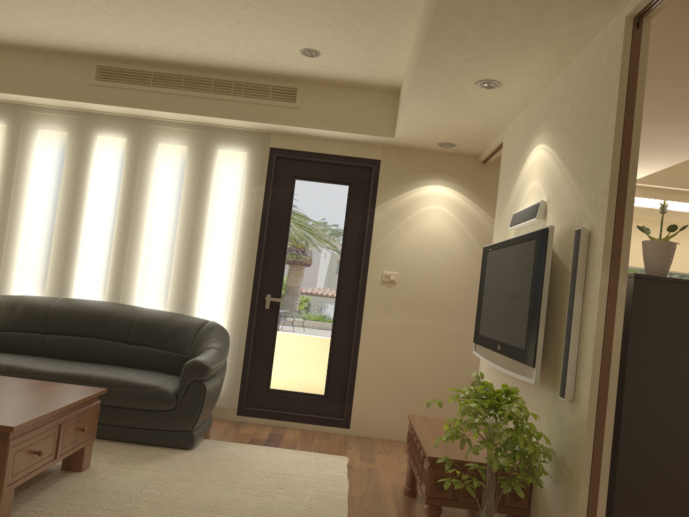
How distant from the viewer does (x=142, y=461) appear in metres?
3.90

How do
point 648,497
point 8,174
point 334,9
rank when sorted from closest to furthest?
1. point 648,497
2. point 334,9
3. point 8,174

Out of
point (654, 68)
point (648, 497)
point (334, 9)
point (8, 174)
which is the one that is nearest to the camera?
point (648, 497)

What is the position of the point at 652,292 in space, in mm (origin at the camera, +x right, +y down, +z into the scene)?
(1394, 154, 2703)

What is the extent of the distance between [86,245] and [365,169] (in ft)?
8.53

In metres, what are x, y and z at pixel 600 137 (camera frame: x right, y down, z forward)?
(1.13, -0.53, 2.64)

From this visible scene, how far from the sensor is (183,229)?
17.6 ft

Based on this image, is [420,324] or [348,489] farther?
[420,324]

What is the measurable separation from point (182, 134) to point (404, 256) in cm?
228

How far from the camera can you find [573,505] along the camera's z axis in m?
2.47

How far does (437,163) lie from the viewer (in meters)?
5.39

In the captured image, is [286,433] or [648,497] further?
[286,433]

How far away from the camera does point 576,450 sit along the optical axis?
2507 millimetres

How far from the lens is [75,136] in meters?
5.40

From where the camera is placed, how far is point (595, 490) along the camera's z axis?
2.42 m

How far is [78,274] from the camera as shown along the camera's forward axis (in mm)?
5336

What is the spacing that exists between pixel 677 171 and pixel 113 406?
5403mm

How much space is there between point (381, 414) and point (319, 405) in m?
0.55

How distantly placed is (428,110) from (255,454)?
9.11 feet

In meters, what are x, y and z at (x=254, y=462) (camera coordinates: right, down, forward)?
(-0.62, 1.41, 4.13)

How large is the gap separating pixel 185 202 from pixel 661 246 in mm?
3914

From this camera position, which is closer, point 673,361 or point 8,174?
point 673,361

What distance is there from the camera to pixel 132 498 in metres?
3.26
